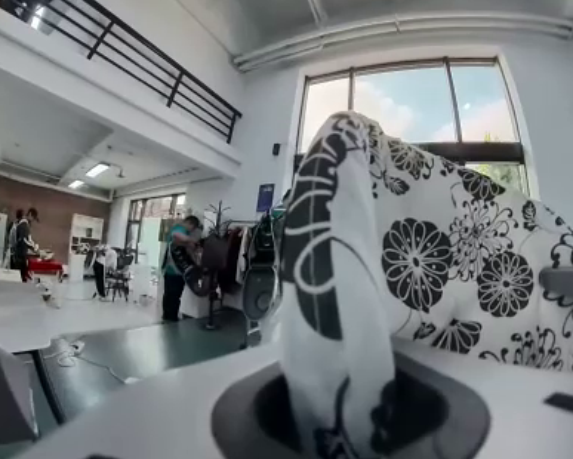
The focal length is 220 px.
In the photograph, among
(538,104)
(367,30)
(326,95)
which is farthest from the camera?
(326,95)

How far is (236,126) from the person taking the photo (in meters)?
3.910

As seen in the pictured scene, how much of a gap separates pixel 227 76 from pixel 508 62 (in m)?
4.588

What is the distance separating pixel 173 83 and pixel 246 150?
1498 mm

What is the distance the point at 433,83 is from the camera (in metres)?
2.505

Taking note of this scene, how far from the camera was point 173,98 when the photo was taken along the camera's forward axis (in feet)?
9.341

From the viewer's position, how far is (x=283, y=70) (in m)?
3.594

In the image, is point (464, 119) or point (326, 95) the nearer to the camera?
point (464, 119)

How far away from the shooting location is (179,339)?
7.810 ft

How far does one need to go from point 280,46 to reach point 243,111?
1.319 meters

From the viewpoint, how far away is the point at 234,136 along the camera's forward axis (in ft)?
12.741

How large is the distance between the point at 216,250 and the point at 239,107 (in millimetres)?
2765

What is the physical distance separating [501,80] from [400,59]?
1.647 m

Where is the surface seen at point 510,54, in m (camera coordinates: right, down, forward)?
(3.022, -2.618, 1.624)

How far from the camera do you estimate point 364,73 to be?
10.226 feet

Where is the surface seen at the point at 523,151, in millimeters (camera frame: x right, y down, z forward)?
(2932, -1015, 1721)

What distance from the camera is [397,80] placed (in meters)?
2.820

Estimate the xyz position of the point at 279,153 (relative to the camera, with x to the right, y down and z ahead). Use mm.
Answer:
(-139, -1152, 3336)

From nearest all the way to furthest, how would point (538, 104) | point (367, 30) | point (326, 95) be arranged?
point (538, 104) → point (367, 30) → point (326, 95)

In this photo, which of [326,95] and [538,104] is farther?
[326,95]

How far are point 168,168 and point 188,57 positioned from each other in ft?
6.698

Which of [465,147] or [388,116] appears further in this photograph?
[388,116]

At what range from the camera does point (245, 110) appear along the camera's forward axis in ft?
12.705
